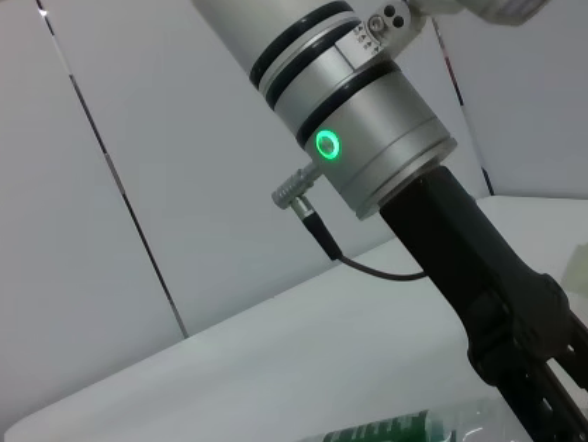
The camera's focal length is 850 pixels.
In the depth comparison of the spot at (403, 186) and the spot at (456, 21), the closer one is the spot at (403, 186).
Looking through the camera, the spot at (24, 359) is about 86.8 cm away.
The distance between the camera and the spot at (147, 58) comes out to 87.7 cm.
